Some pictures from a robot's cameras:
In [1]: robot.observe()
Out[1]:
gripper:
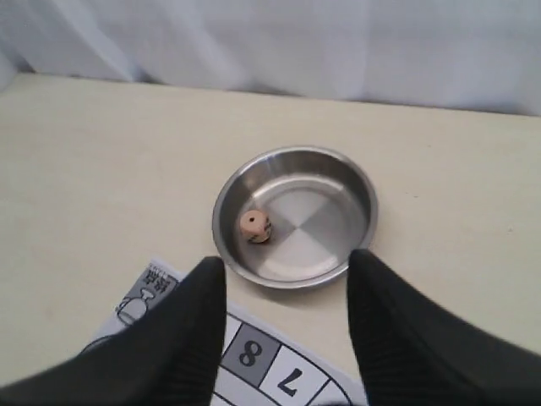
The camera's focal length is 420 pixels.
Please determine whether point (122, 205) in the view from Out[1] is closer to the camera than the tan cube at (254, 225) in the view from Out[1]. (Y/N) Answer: N.
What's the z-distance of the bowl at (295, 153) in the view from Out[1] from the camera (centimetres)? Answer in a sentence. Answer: The depth of the bowl at (295, 153) in the view from Out[1] is 49.7 cm.
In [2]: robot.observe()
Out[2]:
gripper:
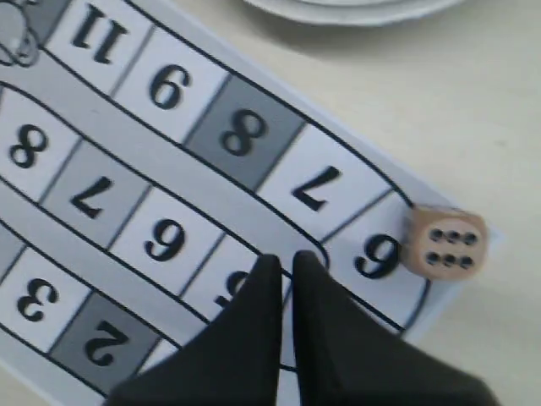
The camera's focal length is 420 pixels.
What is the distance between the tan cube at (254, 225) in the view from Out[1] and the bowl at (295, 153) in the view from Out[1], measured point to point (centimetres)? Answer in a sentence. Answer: A string stretched from the tan cube at (254, 225) in the view from Out[1] to the bowl at (295, 153) in the view from Out[1] would measure 10.3 cm.
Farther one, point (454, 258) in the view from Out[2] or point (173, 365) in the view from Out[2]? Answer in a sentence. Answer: Of the two, point (454, 258) in the view from Out[2] and point (173, 365) in the view from Out[2], the farther is point (454, 258) in the view from Out[2].
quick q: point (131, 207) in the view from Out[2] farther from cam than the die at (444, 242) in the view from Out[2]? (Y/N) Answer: Y.
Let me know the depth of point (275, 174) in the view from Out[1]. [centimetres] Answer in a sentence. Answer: Point (275, 174) in the view from Out[1] has a depth from the camera of 51.4 cm.
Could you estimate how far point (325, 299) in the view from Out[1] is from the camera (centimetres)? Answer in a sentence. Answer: Point (325, 299) in the view from Out[1] lies at roughly 42.6 cm from the camera.
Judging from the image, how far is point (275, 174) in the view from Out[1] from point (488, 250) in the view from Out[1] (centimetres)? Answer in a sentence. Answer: The direct distance between point (275, 174) in the view from Out[1] and point (488, 250) in the view from Out[1] works out to 24.3 cm.
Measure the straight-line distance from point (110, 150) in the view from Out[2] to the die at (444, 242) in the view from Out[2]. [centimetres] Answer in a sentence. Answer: The 3D distance between point (110, 150) in the view from Out[2] and the die at (444, 242) in the view from Out[2] comes to 16.7 cm.
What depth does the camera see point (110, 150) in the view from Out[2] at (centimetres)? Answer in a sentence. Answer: The range from the camera to point (110, 150) in the view from Out[2] is 21.9 cm.
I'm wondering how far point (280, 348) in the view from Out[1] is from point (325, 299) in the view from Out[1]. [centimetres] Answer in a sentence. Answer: A string stretched from point (325, 299) in the view from Out[1] to point (280, 348) in the view from Out[1] would measure 6.7 cm.
